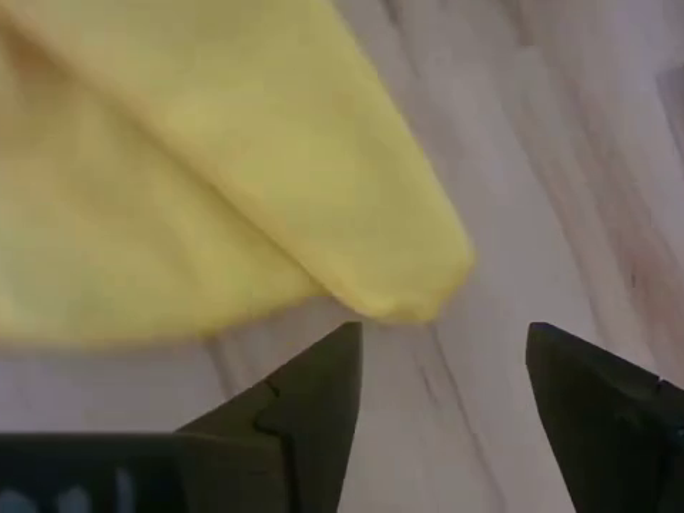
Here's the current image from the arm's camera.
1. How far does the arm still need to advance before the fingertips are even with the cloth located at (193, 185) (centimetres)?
4.7 cm
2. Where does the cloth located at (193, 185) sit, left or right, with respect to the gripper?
left
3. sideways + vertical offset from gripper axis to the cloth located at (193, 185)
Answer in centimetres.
left by 7.6 cm, up by 2.7 cm
